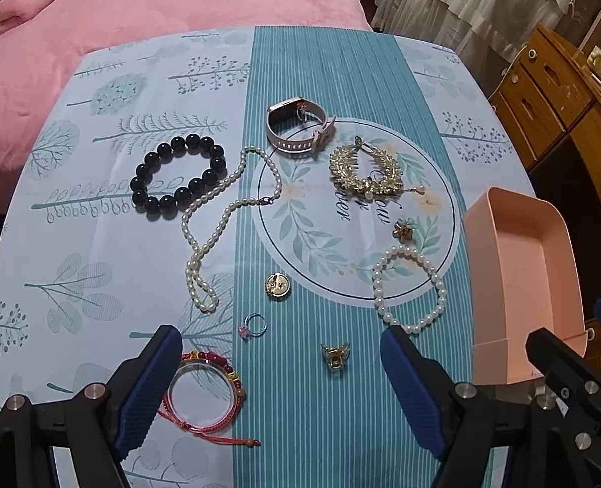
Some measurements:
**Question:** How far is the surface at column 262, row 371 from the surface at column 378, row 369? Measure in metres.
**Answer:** 0.090

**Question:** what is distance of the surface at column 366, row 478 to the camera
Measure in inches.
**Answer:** 7.3

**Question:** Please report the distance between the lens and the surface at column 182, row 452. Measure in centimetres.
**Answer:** 18.0

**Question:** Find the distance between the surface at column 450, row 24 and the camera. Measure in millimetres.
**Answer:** 913

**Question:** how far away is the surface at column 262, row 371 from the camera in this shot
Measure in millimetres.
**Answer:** 214

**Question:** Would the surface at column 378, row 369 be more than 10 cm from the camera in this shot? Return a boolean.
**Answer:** true

